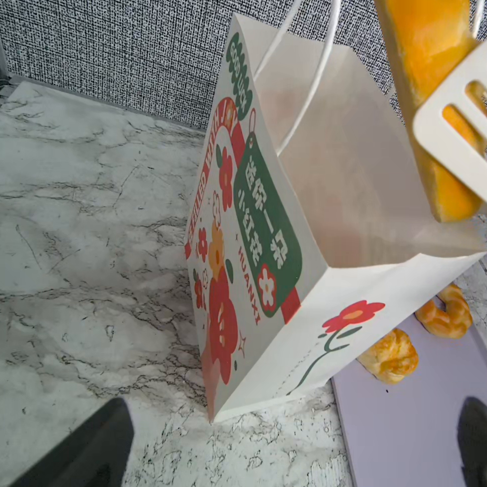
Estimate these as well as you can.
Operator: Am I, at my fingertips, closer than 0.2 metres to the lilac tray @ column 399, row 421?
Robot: Nope.
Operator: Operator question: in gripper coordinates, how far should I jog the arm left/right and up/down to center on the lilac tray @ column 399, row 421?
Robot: 0.128 metres right, 0.277 metres down.
